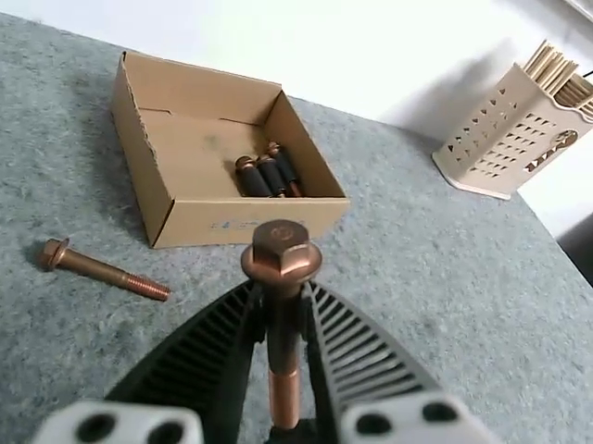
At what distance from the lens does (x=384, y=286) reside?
1.230 ft

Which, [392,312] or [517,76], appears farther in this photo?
[517,76]

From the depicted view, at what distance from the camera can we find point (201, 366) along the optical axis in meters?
0.091

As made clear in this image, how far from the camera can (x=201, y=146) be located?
0.373 m

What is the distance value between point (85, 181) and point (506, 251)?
0.484 metres

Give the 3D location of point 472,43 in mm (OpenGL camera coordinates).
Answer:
(229, 234, -549)

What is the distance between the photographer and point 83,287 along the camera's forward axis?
0.243m

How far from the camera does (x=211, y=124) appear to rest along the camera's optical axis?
1.313ft

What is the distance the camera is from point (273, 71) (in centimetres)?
49.2

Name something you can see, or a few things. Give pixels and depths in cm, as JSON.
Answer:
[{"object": "copper hex-head bolt", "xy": [283, 264], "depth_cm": 10.1}, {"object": "beige pierced holder", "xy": [505, 139], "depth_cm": 53.6}]

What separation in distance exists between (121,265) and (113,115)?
145 mm

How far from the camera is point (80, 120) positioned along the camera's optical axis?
32.5cm

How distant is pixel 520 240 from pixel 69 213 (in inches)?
21.56

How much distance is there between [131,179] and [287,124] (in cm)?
16.1

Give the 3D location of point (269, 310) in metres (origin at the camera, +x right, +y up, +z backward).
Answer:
(-0.008, -0.024, -0.114)

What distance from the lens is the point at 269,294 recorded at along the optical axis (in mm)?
111

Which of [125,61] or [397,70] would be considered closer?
[125,61]

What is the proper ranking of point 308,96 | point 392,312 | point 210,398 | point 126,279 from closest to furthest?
point 210,398
point 126,279
point 392,312
point 308,96
